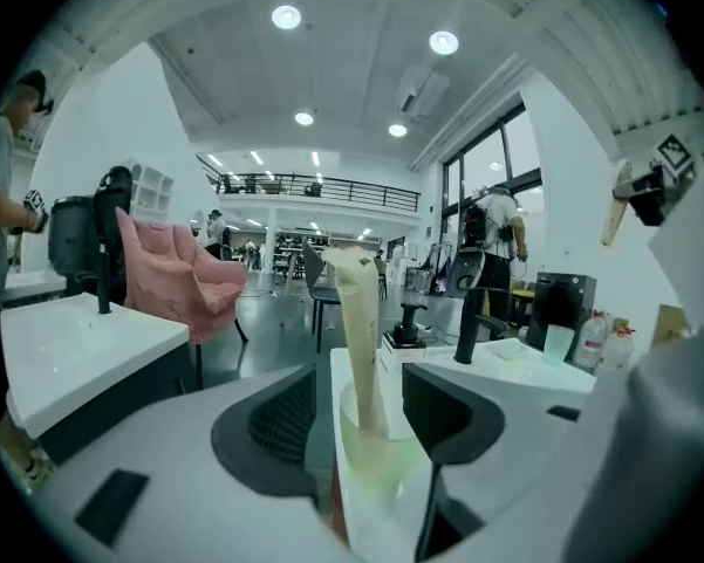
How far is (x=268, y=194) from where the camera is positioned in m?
5.263

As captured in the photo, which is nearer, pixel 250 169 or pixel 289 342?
pixel 289 342

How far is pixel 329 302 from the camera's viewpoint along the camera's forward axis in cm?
115.2

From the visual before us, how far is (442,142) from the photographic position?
4040 millimetres

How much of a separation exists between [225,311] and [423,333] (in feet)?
5.806

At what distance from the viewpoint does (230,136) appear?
463.1 centimetres

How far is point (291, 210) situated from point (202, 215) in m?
2.887

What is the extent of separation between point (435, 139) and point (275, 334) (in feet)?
20.006

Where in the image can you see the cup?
(383, 458)

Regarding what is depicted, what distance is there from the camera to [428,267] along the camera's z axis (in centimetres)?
508.7

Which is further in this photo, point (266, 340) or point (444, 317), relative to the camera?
point (444, 317)

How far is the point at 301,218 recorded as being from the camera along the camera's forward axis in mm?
6133

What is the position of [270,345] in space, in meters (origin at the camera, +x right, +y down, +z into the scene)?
(-0.613, 0.482, 1.212)

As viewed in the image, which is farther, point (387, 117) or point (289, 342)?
point (387, 117)

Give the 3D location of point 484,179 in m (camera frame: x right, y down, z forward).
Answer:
(3.166, -2.451, 3.259)

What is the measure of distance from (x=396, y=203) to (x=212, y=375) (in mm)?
6651

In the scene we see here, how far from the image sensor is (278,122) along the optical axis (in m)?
4.450

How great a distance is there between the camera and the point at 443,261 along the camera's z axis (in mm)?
4357
